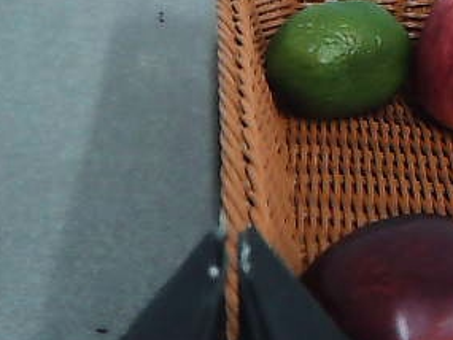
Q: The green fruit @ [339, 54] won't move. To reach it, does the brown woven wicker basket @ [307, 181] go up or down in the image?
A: Up.
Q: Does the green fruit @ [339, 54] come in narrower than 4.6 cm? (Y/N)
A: N.
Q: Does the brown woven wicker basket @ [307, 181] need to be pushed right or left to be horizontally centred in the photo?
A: Left.
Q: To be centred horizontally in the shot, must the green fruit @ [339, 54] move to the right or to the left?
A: Left.
